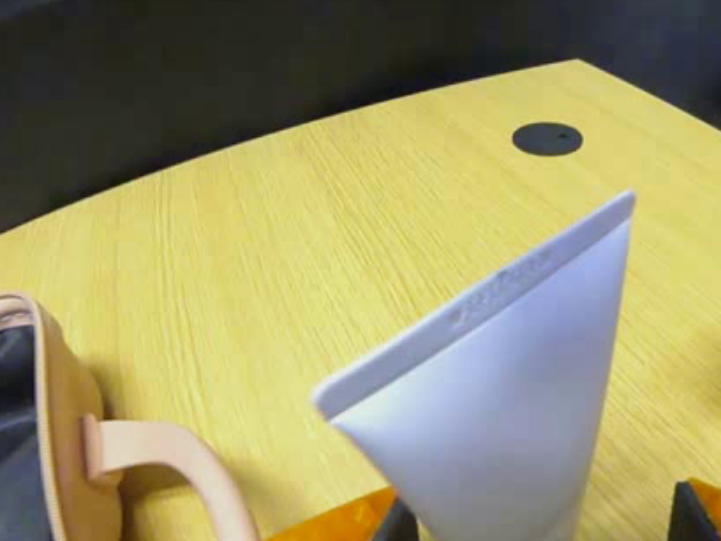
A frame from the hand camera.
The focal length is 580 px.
From this vantage point, how far off is the wooden table at [311, 238]? A rough figure will do. Say it as you would aloud.
thirty-five centimetres
Let me know the depth of the white tube at [487, 397]. A rough figure will do. Say it as you would aloud.
eight centimetres
Give the 3D distance separating the wooden table at [311, 238] and the white tube at [487, 397]. A rough figure will do. Say it as you would aloud.
twenty-eight centimetres
Is the spot at pixel [355, 534] at a shallower depth than the spot at pixel [321, 155]? Answer yes or no.
yes
delta depth the spot at pixel [224, 453] vs the spot at pixel [706, 460]? A rough figure will do. Say it as you would aloud.
five centimetres
If I'm looking through this camera, how far away is the spot at pixel [549, 34]? A rough figure will do. Say it as you would aloud.
forty-eight centimetres
Distance from camera to the spot at pixel [231, 229] minus distance to the spot at pixel [201, 462]: what is it? A rough figure will do. Say it as you would aloud.
eighteen centimetres
How far does the spot at pixel [224, 453] sit from the spot at pixel [201, 462]? A rough figure will do. Say it as you would aloud.
six centimetres
